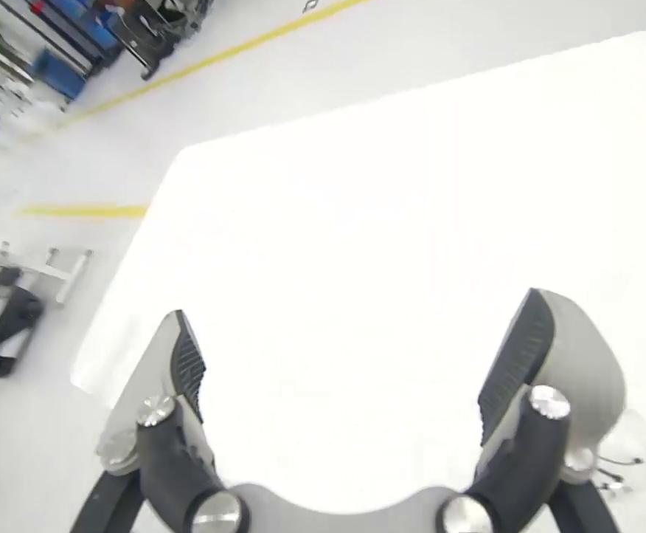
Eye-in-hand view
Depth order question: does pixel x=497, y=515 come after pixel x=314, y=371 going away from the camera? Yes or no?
no
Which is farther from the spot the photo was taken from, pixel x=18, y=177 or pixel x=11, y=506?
pixel x=18, y=177
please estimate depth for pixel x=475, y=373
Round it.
0.30 m
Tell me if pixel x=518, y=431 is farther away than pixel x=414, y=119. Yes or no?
no
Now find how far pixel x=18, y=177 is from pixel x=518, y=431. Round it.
5.69 m
